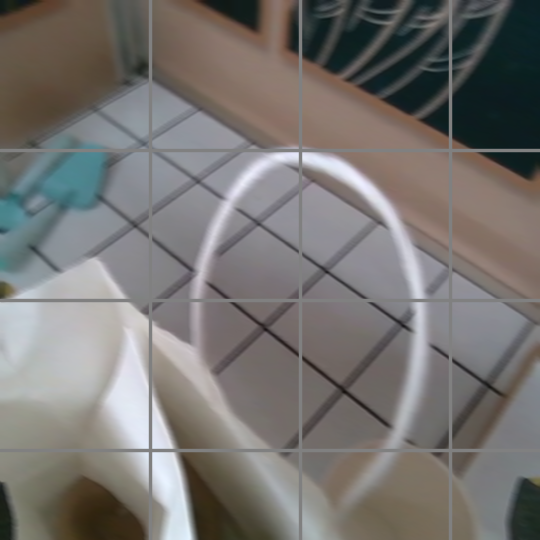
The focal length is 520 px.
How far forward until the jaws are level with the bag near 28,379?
0.128 meters.
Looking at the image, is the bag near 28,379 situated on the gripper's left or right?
Left.
